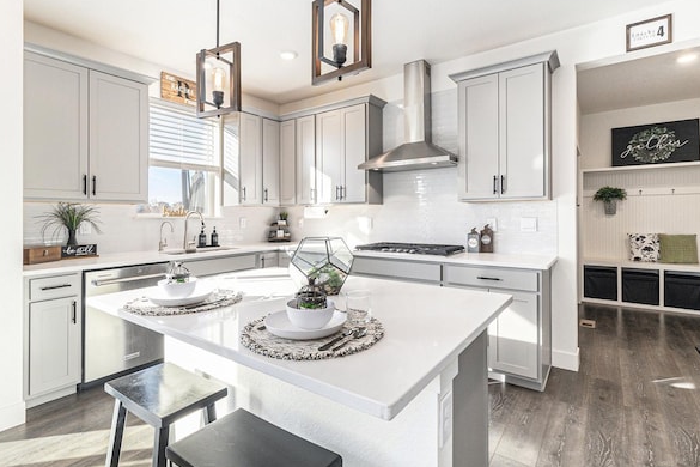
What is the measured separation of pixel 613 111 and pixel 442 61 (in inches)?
133

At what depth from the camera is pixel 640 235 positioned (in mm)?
5262

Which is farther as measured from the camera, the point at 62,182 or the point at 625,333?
the point at 625,333

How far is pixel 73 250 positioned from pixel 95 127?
968 millimetres

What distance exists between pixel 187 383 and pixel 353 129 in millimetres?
3015

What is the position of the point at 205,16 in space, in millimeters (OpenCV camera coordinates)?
(-1084, -1626, 2838)

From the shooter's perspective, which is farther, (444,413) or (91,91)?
(91,91)

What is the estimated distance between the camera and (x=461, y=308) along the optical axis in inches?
55.8

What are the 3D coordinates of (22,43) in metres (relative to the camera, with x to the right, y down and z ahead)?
(-1.98, -1.14, 2.29)

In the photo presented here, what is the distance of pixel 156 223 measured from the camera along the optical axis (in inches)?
145

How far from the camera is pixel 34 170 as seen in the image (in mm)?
2646

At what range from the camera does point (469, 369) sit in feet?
4.87

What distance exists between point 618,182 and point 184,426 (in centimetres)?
612

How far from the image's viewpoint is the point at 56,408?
253cm

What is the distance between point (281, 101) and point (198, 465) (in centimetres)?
451

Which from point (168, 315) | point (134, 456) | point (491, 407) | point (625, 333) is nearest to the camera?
point (168, 315)

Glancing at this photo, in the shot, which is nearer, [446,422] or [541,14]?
[446,422]

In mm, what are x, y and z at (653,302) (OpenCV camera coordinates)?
(3921, 886, 4963)

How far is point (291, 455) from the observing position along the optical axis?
1102 mm

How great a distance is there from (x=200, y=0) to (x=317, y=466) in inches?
114

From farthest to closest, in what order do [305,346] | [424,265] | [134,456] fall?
[424,265] > [134,456] > [305,346]

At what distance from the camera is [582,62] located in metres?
3.02

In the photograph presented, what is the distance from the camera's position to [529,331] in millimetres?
2779
